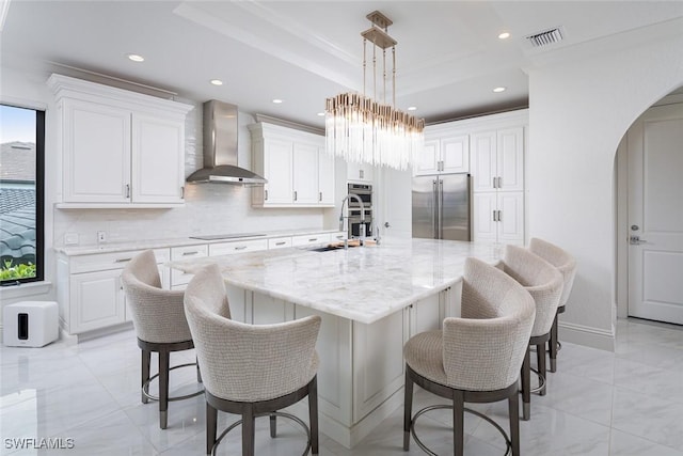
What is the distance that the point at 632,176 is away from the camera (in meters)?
3.88

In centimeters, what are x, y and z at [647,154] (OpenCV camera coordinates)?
(331, -80, 380)

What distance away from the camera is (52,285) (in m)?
3.58

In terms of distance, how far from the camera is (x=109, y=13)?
256cm

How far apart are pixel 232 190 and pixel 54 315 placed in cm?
248

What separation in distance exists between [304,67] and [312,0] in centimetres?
89

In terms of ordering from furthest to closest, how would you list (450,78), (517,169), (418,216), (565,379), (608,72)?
1. (418,216)
2. (517,169)
3. (450,78)
4. (608,72)
5. (565,379)

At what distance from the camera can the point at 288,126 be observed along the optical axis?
5699 mm

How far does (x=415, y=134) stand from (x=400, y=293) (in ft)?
6.55

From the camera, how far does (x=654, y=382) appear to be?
2.51 m

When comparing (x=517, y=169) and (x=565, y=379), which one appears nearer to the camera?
(x=565, y=379)

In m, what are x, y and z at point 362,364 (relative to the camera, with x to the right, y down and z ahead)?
(0.11, 0.74, 1.90)

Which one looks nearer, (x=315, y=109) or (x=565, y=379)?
(x=565, y=379)

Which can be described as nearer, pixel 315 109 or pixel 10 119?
pixel 10 119

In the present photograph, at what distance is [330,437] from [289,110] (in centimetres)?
426

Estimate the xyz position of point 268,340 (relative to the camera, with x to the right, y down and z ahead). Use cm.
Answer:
(-26, 40, 125)

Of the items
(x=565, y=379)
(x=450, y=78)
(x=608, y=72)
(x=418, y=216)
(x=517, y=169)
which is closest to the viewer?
(x=565, y=379)

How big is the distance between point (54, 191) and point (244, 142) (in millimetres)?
2354

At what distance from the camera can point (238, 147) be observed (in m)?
5.01

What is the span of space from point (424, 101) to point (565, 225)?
7.66ft

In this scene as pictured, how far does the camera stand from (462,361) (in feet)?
4.69

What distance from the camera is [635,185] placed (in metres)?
3.87

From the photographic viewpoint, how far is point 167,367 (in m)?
1.94
